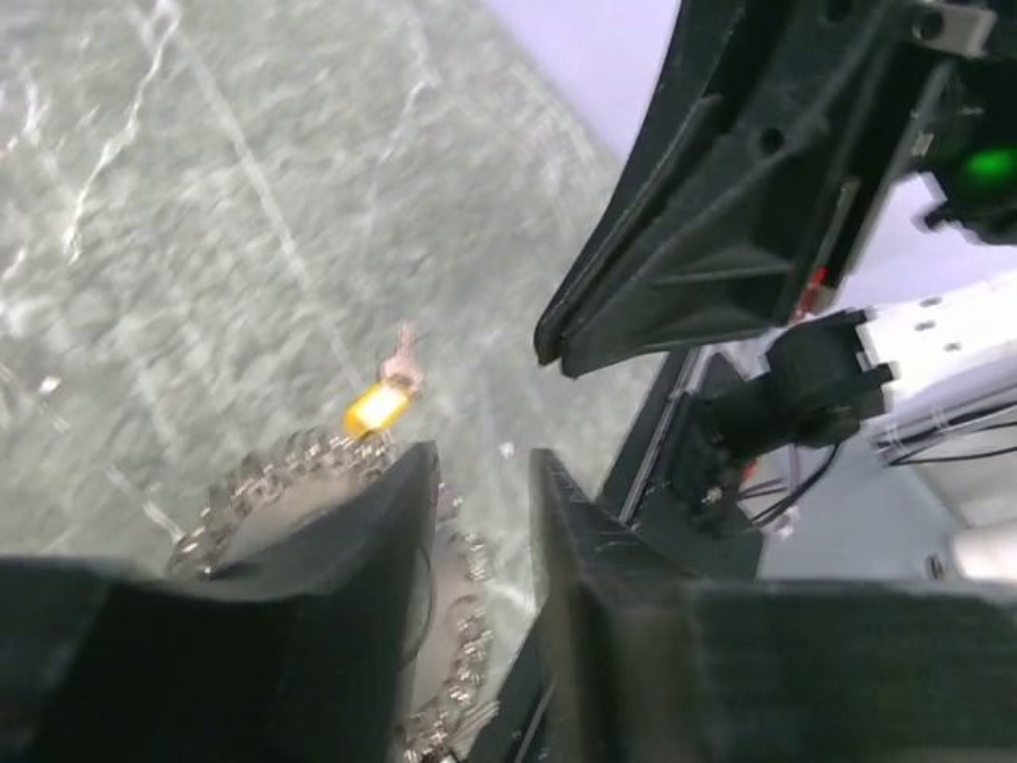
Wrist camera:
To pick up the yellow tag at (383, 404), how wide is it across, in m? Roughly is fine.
About 0.02 meters across.
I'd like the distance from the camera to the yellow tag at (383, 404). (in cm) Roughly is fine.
36 centimeters from the camera.
